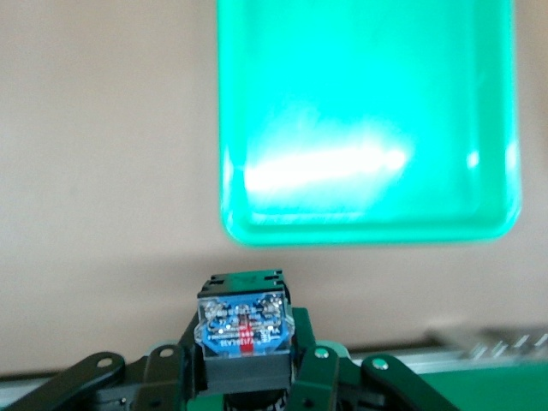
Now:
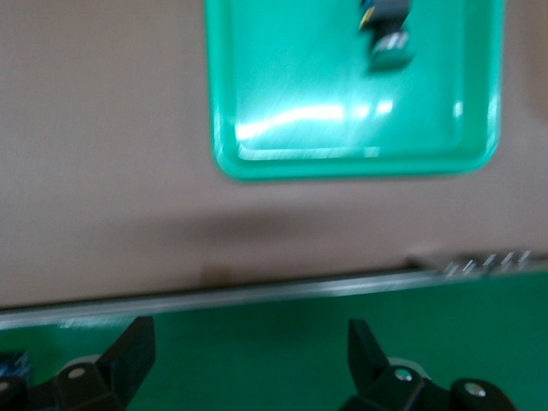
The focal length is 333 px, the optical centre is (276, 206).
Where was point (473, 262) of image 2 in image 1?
[503, 343]
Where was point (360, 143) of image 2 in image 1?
[374, 208]
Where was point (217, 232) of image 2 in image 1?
hidden
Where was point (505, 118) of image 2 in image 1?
[525, 183]
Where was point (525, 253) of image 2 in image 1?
out of view
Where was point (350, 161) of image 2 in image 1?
[364, 227]
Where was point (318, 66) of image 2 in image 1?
[330, 130]
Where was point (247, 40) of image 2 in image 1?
[259, 105]
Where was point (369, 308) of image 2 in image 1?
hidden
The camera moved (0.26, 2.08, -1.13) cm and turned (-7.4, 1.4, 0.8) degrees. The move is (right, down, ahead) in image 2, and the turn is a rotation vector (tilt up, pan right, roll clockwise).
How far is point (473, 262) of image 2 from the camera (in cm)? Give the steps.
In image 1: (503, 343)
Lens distortion: small
Corrected for the turn = (503, 343) rotated by (7.4, -1.4, -0.8) degrees = (484, 290)
Parallax in y = 290 - 262 = 28 px
Pixels from centre = 290 - 206 = 84 px
Depth = (focal length × move down - pixels from centre × move ahead) / parallax = (333 × 2.08 - 84 × (-1.13)) / 28 = (692.64 - (-94.92)) / 28 = 787.56 / 28 = 28.1 cm
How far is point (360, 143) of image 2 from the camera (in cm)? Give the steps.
In image 1: (374, 208)
Lens distortion: small
Corrected for the turn = (374, 208) rotated by (7.4, -1.4, -0.8) degrees = (366, 164)
Parallax in y = 164 - 143 = 21 px
Pixels from centre = 164 - 206 = -42 px
Depth = (focal length × move down - pixels from centre × move ahead) / parallax = (333 × 2.08 - (-42) × (-1.13)) / 21 = (692.64 - 47.46) / 21 = 645.18 / 21 = 30.7 cm
